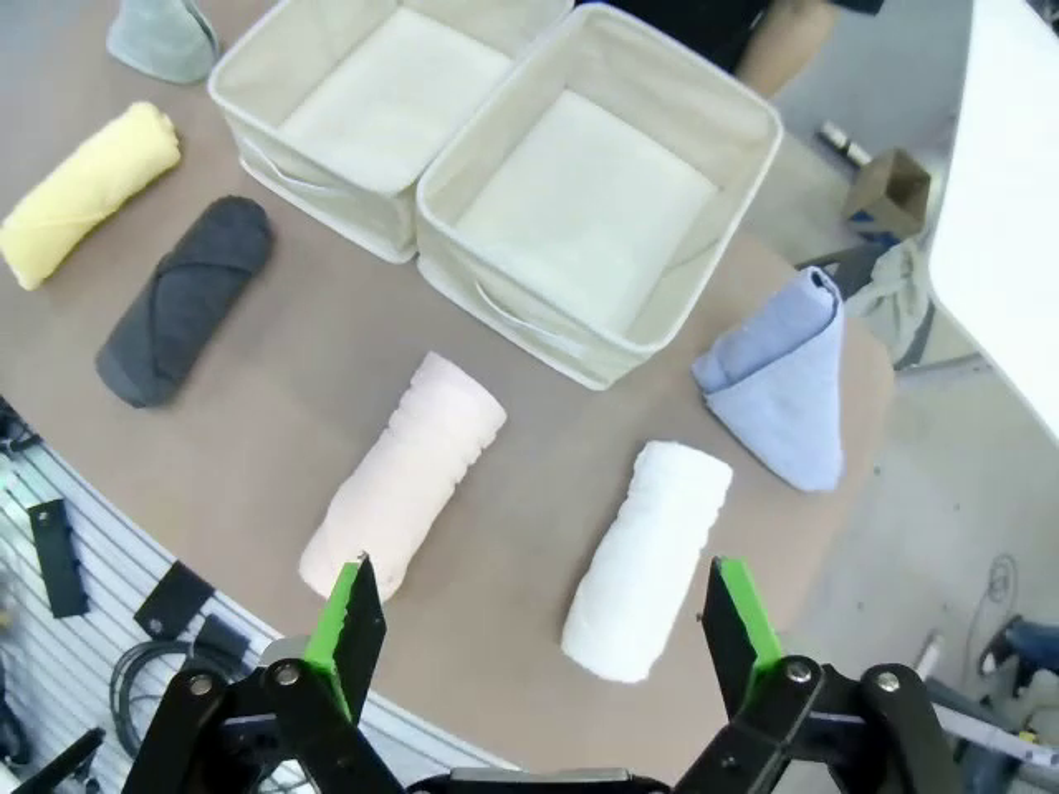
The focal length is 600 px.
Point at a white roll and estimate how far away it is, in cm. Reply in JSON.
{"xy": [634, 586], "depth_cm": 48.0}
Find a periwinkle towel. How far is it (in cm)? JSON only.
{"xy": [766, 376], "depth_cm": 47.9}
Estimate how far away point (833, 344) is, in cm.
42.9
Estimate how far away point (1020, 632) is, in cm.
162.5
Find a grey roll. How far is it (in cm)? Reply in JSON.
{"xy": [156, 343], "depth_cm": 44.1}
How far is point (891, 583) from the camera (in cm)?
160.3
